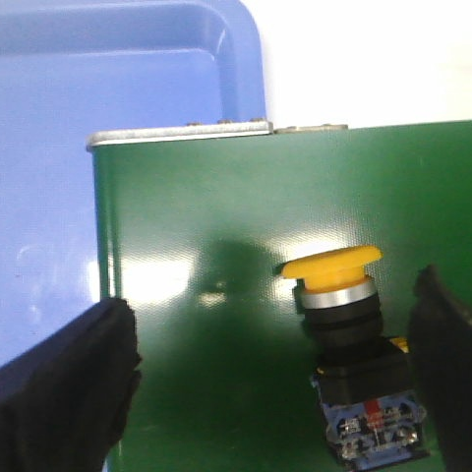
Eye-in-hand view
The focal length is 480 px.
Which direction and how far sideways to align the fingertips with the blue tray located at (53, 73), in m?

I'd say 0.117 metres to the left.

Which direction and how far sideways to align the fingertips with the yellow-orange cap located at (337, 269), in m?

I'd say 0.026 metres to the right.

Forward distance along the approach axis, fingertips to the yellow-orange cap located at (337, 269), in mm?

Approx. 67 millimetres.

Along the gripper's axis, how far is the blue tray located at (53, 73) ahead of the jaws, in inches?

The blue tray located at (53, 73): 7.1 inches.

